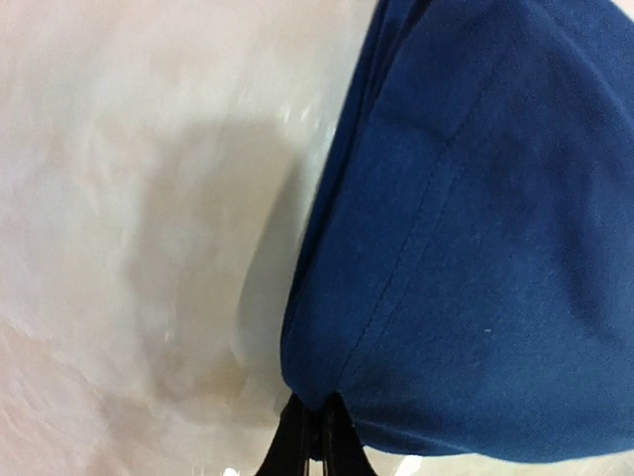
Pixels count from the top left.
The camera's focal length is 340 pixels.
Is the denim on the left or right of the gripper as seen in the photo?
right
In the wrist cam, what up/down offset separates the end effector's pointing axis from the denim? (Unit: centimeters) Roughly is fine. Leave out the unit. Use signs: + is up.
+3
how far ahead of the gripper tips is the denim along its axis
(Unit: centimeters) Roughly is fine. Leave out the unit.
2
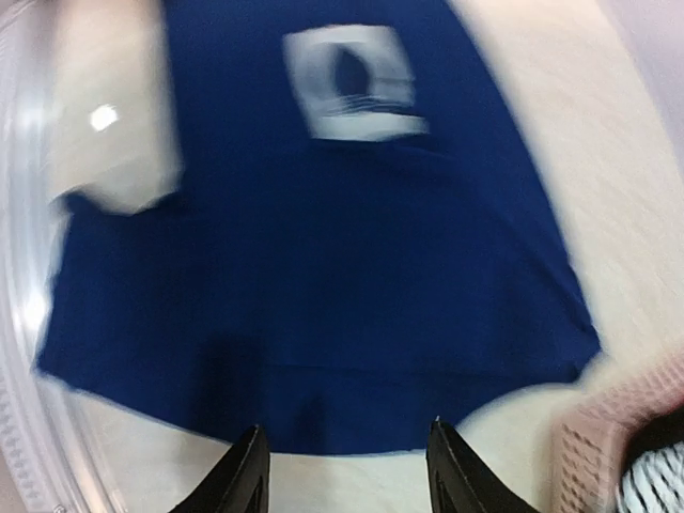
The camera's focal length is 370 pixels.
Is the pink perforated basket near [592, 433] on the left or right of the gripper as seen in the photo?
right
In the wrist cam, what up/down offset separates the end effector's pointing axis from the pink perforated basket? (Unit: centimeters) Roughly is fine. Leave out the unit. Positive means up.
-12
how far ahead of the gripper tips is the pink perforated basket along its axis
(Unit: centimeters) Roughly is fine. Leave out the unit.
7
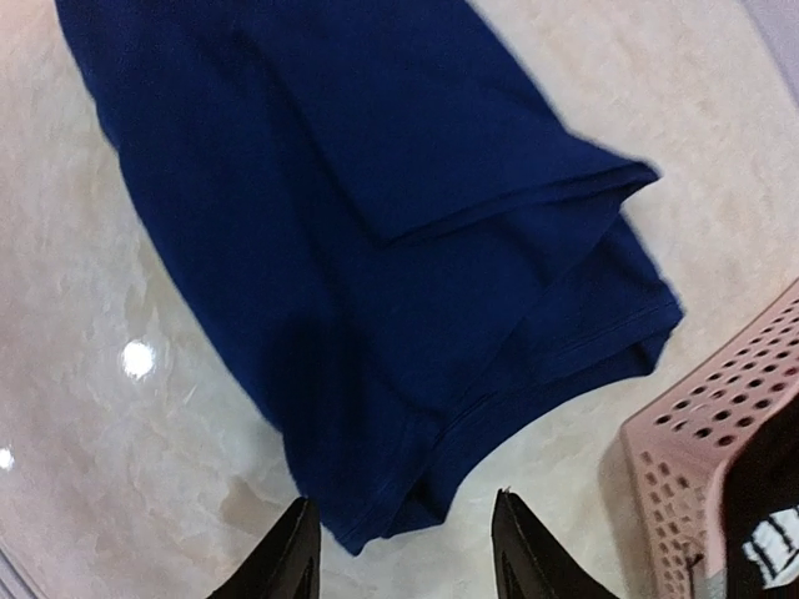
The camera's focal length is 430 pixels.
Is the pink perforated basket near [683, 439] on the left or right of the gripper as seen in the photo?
right
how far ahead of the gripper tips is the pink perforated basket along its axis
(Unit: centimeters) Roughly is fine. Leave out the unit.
6
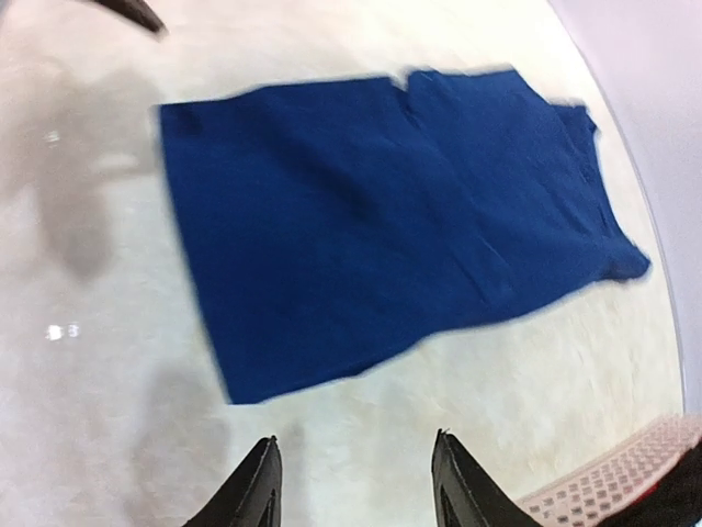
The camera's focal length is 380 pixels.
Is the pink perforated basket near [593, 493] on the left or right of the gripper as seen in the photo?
right
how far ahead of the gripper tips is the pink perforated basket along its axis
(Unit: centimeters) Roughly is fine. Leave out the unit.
5
